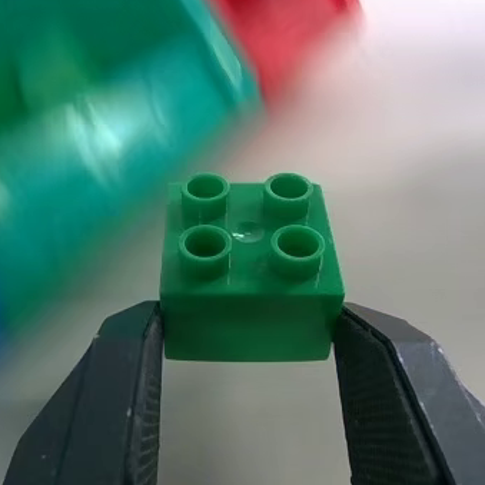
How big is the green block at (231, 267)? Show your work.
Actual size ≈ 3.2 cm
Opposite edges: (162, 267), (339, 267)
Size in pixels = 339 - 162 = 177 px
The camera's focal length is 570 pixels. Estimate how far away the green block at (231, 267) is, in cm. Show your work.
Distance = focal length · actual size / size in pixels = 570 · 3.2 / 177 = 10.3 cm
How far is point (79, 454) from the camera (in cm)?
6.4
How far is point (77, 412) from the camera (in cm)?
6.9
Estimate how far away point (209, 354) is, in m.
0.108
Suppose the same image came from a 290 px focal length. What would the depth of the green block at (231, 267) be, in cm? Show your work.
Distance = focal length · actual size / size in pixels = 290 · 3.2 / 177 = 5.2 cm
